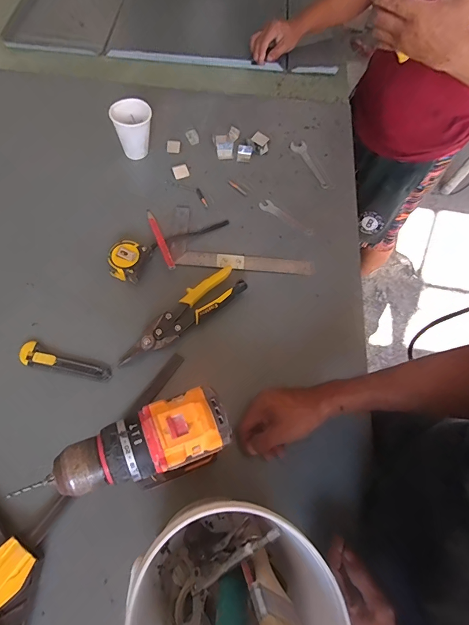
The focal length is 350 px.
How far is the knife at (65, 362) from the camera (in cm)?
54.9
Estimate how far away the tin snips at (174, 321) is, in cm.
57.5
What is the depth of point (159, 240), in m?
0.635
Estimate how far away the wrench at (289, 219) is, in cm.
68.4
